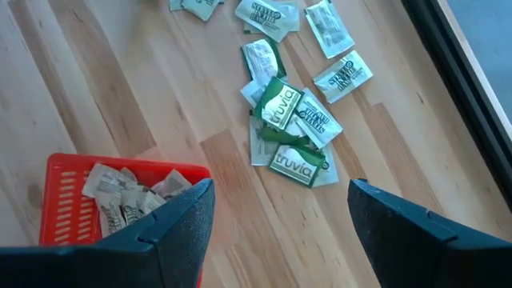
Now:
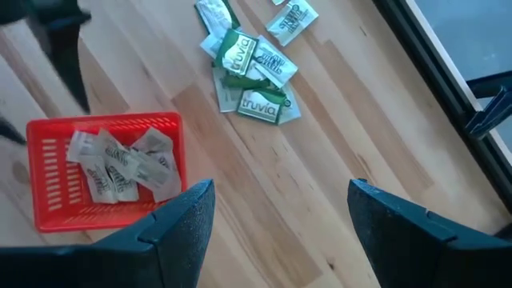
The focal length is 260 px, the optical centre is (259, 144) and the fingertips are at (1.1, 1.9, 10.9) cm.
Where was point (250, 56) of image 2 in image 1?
[292, 109]
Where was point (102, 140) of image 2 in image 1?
[121, 177]
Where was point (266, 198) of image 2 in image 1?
[286, 265]
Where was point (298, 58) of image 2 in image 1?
[344, 118]
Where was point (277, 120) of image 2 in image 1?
[312, 183]
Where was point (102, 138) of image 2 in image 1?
[122, 174]
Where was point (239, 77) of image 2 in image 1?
[277, 130]
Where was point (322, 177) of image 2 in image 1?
[352, 252]
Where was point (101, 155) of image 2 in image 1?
[118, 193]
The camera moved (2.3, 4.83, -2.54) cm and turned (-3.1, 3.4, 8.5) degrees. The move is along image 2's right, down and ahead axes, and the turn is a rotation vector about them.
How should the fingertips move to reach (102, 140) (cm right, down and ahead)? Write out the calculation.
In image 1: (121, 177)
Lens distortion: small
With the camera's turn undone = (121, 177) rotated by (3.1, -3.4, -8.5) degrees = (107, 185)
Disparity in y = 185 − 140 = 45 px
Pixels from centre = 185 − 144 = 41 px
Depth = (focal length × move down − pixels from centre × move ahead) / disparity = (260 × 4.83 − 41 × (-2.54)) / 45 = (1255.8 − (-104.14)) / 45 = 1359.94 / 45 = 30.2 cm
Right of the camera ≈ -18.5 cm
Down from the camera ≈ -0.5 cm
Offset = (right, down, depth) − fingertips = (-18.5, -0.5, 30.2) − (1.1, 1.9, 10.9) = (-19.6, -2.4, 19.3) cm
Is that point where the fingertips would close? no
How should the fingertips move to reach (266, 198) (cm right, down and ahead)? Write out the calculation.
In image 1: (286, 265)
Lens distortion: small
With the camera's turn undone = (286, 265) rotated by (3.1, -3.4, -8.5) degrees = (286, 244)
Disparity in y = 244 − 198 = 46 px
Pixels from centre = 244 − 144 = 100 px
Depth = (focal length × move down − pixels from centre × move ahead) / disparity = (260 × 4.83 − 100 × (-2.54)) / 46 = (1255.8 − (-254)) / 46 = 1509.8 / 46 = 32.8 cm
Right of the camera = (x − centre x) × depth / focal length = (266 − 259) × 32.8 / 260 = 0.9 cm
Down from the camera = (y − centre y) × depth / focal length = (198 − 144) × 32.8 / 260 = 6.8 cm
Offset = (right, down, depth) − fingertips = (0.9, 6.8, 32.8) − (1.1, 1.9, 10.9) = (-0.2, 4.9, 21.9) cm
Is that point where the fingertips would close? no
